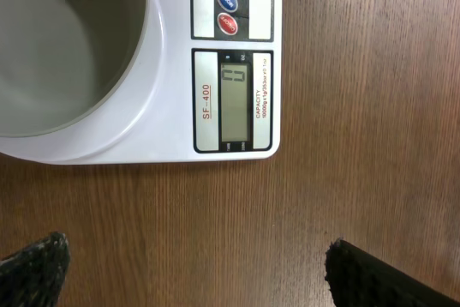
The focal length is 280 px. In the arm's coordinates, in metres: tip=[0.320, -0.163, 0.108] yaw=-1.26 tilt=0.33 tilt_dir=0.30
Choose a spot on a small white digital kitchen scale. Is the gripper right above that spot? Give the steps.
Small white digital kitchen scale: pixel (189, 111)
Going straight down, the gripper lands at: (201, 180)
Offset right in the picture ≈ -0.008 m
Offset up in the picture ≈ 0.052 m
Picture right, in the arm's axes = (cos(yaw), sin(yaw)) = (cos(-1.26), sin(-1.26)) = (0.306, -0.952)
Picture up, in the arm's axes = (-sin(yaw), cos(yaw)) = (0.952, 0.306)
Move = offset right × picture right + offset up × picture up = -0.008 × (0.306, -0.952) + 0.052 × (0.952, 0.306) = (0.047, 0.024) m
New position = tip + move = (0.320, -0.163) + (0.047, 0.024) = (0.367, -0.139) m
Distance to move = √(0.047² + 0.024²) = 0.053 m
Lined up (within 0.02 m)? 0.053 ≥ 0.02, so no
